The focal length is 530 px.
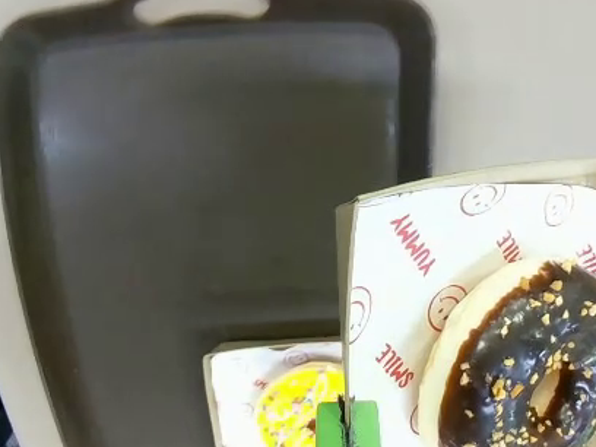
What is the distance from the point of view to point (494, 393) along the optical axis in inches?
5.85

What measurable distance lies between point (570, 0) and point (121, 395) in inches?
17.74

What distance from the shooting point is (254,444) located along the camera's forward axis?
1.204 ft

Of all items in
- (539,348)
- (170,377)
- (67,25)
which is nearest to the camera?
(539,348)

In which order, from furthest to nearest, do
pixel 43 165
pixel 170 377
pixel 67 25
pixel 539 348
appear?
pixel 170 377 → pixel 43 165 → pixel 67 25 → pixel 539 348

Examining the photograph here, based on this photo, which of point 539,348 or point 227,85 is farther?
point 227,85

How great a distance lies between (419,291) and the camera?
15.1 centimetres

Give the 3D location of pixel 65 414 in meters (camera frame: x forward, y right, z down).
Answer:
(0.381, -0.192, 0.148)

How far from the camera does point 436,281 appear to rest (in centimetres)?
15.1

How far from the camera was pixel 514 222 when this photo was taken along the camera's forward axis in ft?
0.505

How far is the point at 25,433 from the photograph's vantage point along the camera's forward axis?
0.413 metres

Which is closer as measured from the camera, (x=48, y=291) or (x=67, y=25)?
(x=67, y=25)

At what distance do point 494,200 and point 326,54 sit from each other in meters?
0.209

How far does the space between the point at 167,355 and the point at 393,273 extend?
282 mm

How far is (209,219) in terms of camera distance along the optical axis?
0.355m

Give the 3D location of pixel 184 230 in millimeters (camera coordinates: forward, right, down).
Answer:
(357, -78, 4)

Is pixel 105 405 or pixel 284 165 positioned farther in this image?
pixel 105 405

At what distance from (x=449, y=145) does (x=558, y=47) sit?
0.355 ft

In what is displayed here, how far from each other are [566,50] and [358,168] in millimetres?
171

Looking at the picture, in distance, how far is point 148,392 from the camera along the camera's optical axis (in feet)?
1.289

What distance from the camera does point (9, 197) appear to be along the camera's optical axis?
325 millimetres

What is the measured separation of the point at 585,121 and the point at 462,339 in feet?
0.887

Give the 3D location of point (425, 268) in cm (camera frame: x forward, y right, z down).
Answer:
(14.9, 3.7, 1.3)
